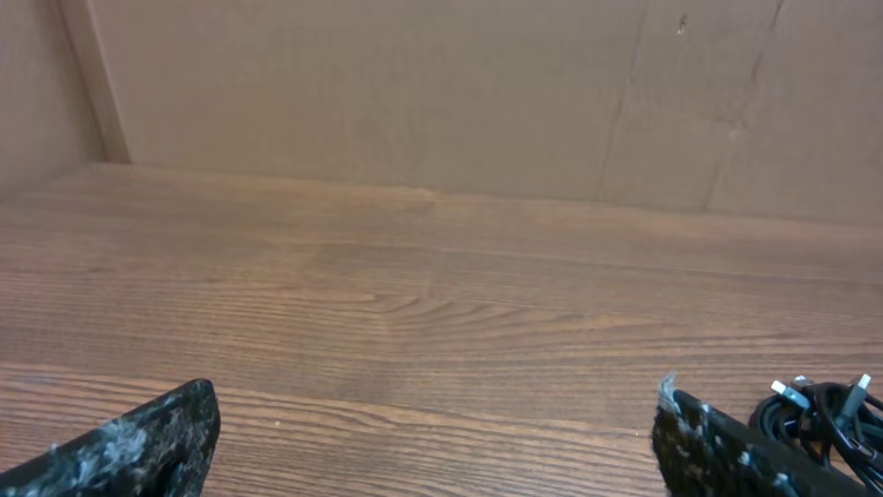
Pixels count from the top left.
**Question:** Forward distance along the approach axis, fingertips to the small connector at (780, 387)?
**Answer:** 16.2cm

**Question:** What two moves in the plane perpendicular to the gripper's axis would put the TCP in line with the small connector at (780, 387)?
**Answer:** right: 23.2cm; down: 14.7cm

